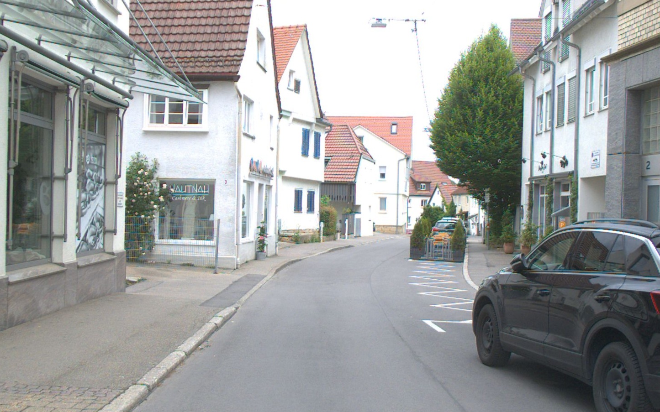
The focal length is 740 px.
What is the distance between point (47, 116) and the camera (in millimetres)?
10509

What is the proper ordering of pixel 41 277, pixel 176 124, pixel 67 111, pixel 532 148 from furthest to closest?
pixel 532 148, pixel 176 124, pixel 67 111, pixel 41 277

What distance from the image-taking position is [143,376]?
6740 mm

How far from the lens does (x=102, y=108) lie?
41.5 ft

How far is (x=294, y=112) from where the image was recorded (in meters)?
36.0

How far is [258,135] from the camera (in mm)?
22662

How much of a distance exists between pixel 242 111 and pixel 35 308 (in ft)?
37.2

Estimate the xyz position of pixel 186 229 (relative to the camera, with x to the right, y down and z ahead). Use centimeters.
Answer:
(-410, 63, 2090)

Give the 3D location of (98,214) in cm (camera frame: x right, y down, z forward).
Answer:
(-393, 14, 1245)

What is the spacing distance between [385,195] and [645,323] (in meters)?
67.8

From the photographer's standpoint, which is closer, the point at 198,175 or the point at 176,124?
the point at 198,175

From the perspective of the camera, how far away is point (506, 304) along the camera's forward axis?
7.80m

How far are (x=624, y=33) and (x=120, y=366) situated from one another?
31.7 ft

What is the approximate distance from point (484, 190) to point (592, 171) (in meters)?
13.5

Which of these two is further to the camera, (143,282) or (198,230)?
(198,230)

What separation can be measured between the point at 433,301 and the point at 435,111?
2536cm

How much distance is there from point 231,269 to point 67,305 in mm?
9248

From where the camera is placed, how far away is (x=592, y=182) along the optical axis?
81.9 ft

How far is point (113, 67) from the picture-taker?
405 inches

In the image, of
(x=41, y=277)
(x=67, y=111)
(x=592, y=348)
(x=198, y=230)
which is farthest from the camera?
(x=198, y=230)

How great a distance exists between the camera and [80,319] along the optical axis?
9.76 metres

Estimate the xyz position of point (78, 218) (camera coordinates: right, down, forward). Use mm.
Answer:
(-3801, 182, 11052)

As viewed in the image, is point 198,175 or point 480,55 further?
point 480,55
